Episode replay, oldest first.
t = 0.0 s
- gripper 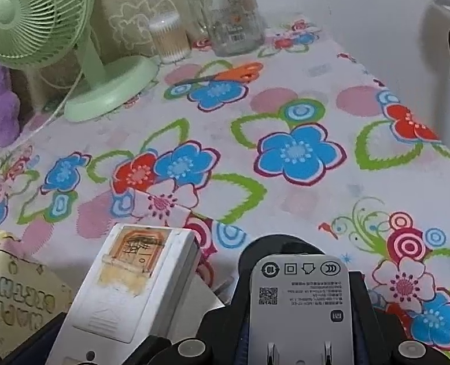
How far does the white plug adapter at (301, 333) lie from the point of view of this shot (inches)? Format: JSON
{"result_in": 3.4}
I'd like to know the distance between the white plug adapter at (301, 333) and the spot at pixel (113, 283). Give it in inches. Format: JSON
{"result_in": 3.5}
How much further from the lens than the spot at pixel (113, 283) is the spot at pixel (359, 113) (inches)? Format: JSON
{"result_in": 7.4}
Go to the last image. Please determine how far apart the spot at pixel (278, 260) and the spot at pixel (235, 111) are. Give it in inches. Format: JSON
{"result_in": 12.3}
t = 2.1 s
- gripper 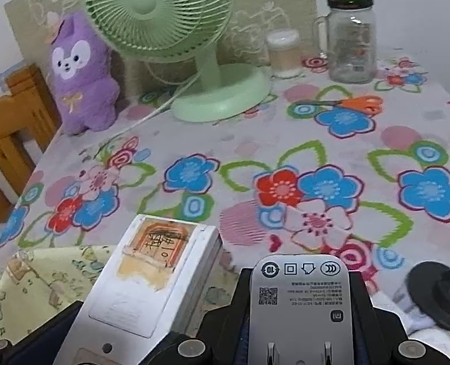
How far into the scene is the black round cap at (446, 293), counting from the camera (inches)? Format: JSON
{"result_in": 8.7}
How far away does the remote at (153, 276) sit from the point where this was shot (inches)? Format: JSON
{"result_in": 5.6}
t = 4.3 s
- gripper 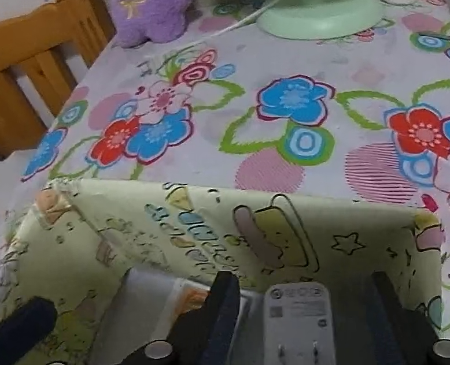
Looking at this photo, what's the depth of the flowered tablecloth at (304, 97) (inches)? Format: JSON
{"result_in": 12.8}
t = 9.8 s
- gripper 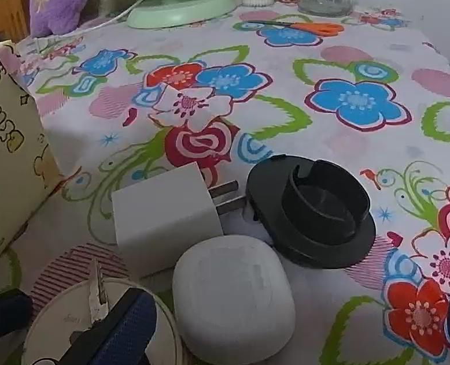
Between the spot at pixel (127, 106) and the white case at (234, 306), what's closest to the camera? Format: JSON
{"result": "white case at (234, 306)"}
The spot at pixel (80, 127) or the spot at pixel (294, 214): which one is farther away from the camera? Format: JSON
{"result": "spot at pixel (80, 127)"}
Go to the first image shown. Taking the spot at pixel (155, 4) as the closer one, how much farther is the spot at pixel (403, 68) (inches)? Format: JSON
{"result_in": 5.4}
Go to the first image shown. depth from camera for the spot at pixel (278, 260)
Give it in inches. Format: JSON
{"result_in": 4.0}
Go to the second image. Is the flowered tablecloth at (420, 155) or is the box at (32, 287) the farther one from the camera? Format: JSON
{"result": "flowered tablecloth"}
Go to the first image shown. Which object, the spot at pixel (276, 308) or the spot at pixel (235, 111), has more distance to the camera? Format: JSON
{"result": "spot at pixel (235, 111)"}
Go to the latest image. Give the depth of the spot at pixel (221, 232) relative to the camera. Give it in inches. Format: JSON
{"result_in": 6.1}
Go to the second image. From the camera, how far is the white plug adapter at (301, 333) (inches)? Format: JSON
{"result_in": 3.4}
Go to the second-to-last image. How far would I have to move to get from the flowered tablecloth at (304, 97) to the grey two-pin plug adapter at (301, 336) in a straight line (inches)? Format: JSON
{"result_in": 9.7}
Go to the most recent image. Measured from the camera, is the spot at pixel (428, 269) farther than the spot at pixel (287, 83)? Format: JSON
{"result": false}
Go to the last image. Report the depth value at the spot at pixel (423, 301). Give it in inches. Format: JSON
{"result_in": 5.0}
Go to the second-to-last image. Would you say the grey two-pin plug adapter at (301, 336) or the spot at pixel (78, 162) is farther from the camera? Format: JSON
{"result": "spot at pixel (78, 162)"}
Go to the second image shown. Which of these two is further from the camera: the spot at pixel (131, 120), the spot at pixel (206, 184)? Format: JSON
{"result": "spot at pixel (131, 120)"}
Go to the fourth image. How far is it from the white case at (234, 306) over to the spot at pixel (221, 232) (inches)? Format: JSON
{"result_in": 1.6}
